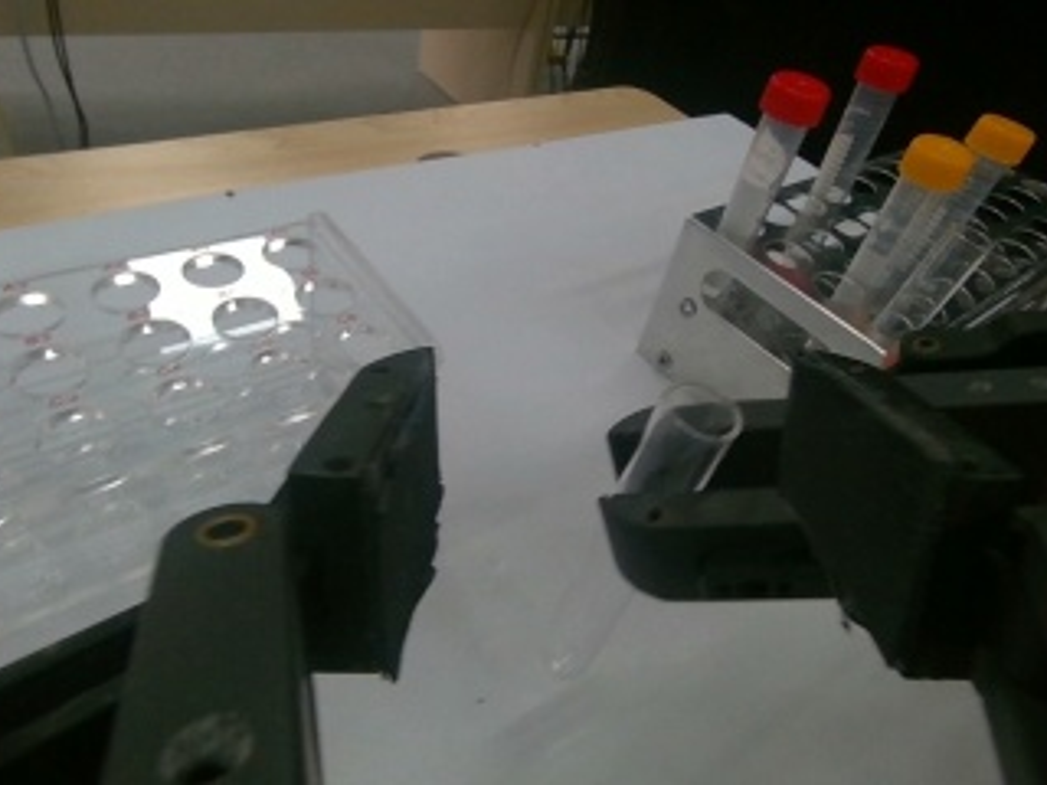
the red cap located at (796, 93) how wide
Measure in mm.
20
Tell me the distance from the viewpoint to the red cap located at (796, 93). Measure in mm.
238
